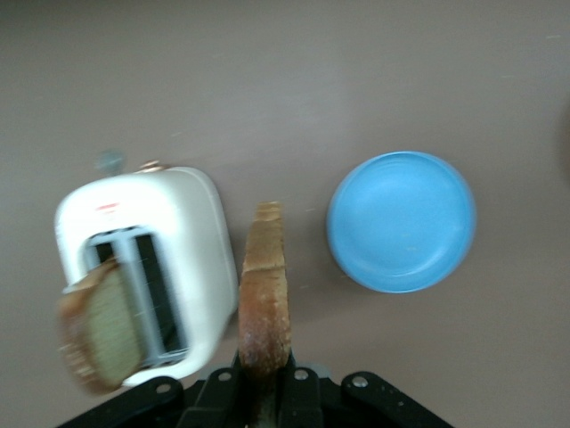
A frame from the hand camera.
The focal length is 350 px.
Q1. Of point (277, 121) and point (172, 311), which has the smaller depth?
(1) point (172, 311) (2) point (277, 121)
A1. 1

Q2. Depth check: is point (484, 276) in front of point (120, 184) from the camera's point of view?
(1) Yes (2) No
A2. 2

Q3. i need the depth for point (299, 146)
(1) 48cm (2) 97cm
A3. 1

Q4. i need the depth for point (332, 23)
(1) 46cm (2) 31cm (3) 66cm (4) 97cm
A4. 1

